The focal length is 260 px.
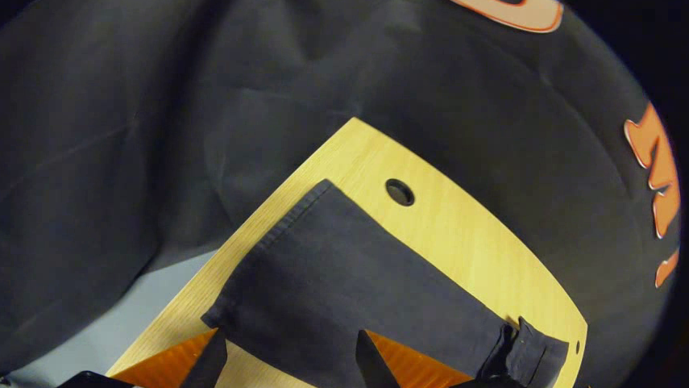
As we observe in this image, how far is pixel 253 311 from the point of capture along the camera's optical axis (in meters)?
0.196

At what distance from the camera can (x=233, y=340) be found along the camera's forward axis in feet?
0.568

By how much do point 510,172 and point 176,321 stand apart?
1.840 ft

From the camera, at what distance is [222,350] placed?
117mm

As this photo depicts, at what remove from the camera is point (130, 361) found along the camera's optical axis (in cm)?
11.4

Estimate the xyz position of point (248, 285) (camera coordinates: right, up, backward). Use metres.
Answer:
(-0.086, -0.095, -0.209)

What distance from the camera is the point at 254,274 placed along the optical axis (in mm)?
218

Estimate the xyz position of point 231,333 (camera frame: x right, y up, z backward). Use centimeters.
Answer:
(-9.4, -13.7, -17.6)

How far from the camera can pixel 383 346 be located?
0.373ft

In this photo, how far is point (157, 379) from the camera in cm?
5.6

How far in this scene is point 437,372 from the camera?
0.277 ft

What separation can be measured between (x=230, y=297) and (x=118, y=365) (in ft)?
0.453

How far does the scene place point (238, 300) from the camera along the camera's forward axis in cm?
19.6

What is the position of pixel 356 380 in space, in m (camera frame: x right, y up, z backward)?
(0.023, -0.199, -0.187)
